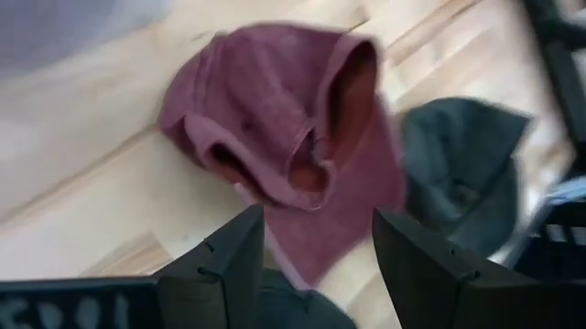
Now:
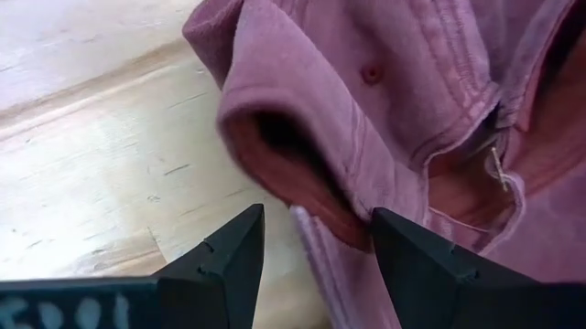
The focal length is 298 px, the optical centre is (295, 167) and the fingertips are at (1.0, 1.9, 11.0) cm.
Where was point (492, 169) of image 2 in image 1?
[316, 162]
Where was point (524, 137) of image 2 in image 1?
[329, 142]
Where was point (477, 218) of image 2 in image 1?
[315, 188]
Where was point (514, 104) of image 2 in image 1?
[319, 128]
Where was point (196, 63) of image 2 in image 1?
[158, 135]
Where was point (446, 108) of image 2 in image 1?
[283, 141]
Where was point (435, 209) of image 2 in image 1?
[294, 188]
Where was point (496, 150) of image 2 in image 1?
[315, 152]
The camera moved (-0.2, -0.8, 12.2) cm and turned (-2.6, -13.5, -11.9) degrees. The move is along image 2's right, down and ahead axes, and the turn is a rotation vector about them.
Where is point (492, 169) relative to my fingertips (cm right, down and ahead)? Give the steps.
Match in image 1: (316, 162)
Lens distortion: small
Without the rotation = (316, 162) rotated by (2.6, 13.5, 11.9) degrees = (391, 160)
Shift in x = 391 - 492 = -101 px
Pixels from centre = 391 - 295 = 96 px
Depth = (focal length * move right - pixels from centre * move ahead) / shift = (298 * (-0.2) - 96 * 12.2) / (-101) = (-59.6 - 1171.2) / (-101) = -1230.8 / (-101) = 12.2 cm
Right of the camera = (x - centre x) * depth / focal length = (492 - 295) * 12.2 / 298 = 8.1 cm
Down from the camera = (y - centre y) * depth / focal length = (169 - 167) * 12.2 / 298 = 0.1 cm
From the fingertips = (right, down, depth) - fingertips = (8.1, 0.1, 12.2) - (1.0, 1.9, 11.0) = (7.1, -1.8, 1.2) cm
Between the fingers? no
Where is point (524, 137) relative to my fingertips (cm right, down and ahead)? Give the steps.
Match in image 1: (329, 142)
Lens distortion: small
Without the rotation = (329, 142) rotated by (2.6, 13.5, 11.9) degrees = (410, 142)
Shift in x = 410 - 524 = -114 px
Pixels from centre = 410 - 295 = 115 px
Depth = (focal length * move right - pixels from centre * move ahead) / shift = (298 * (-0.2) - 115 * 12.2) / (-114) = (-59.6 - 1403) / (-114) = -1462.6 / (-114) = 12.8 cm
Right of the camera ~ 10.0 cm
Down from the camera ~ -1.3 cm
From the fingertips = (right, down, depth) - fingertips = (10.0, -1.3, 12.8) - (1.0, 1.9, 11.0) = (9.0, -3.2, 1.8) cm
Between the fingers? no
